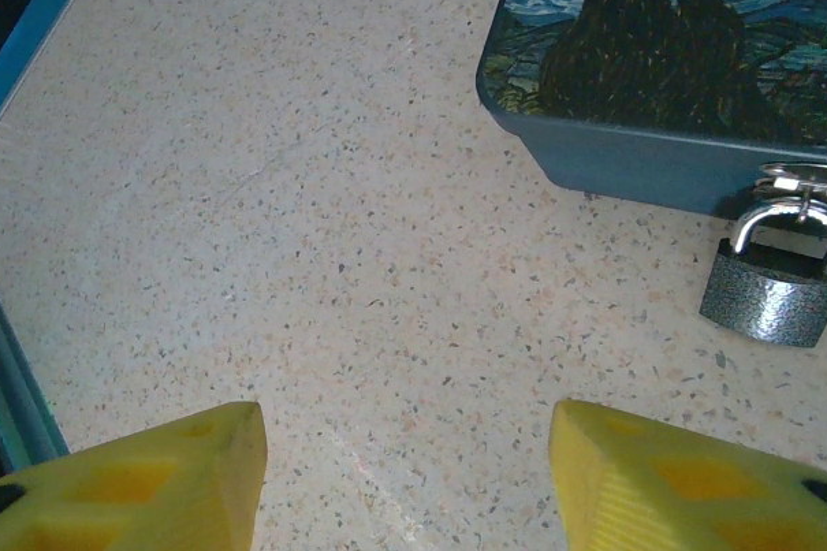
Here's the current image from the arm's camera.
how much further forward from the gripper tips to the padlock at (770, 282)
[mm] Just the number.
59
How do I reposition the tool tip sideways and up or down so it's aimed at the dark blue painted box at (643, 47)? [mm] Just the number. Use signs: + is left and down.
-60, -54
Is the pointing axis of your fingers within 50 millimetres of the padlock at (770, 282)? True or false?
false
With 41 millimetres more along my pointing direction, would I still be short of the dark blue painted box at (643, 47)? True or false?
true
